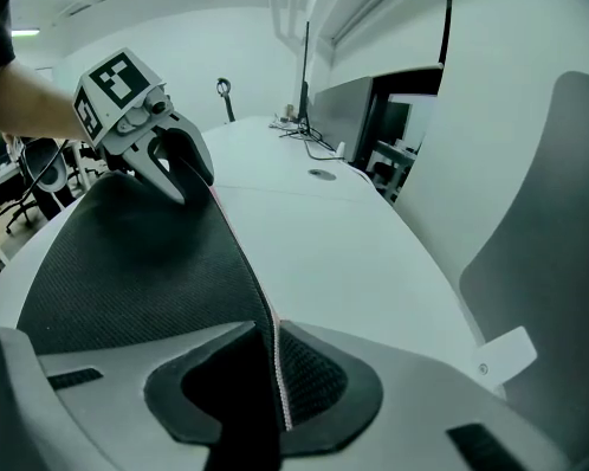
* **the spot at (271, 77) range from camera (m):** 2.21
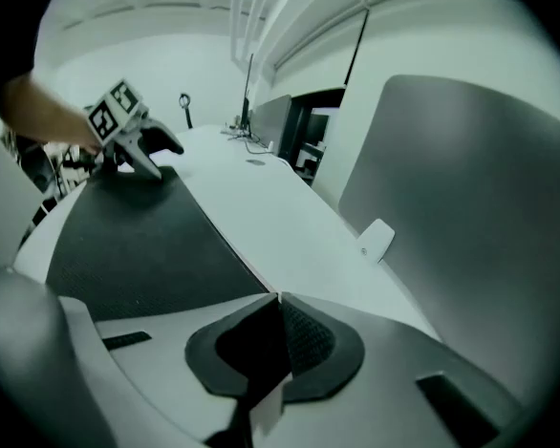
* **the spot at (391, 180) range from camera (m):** 0.15
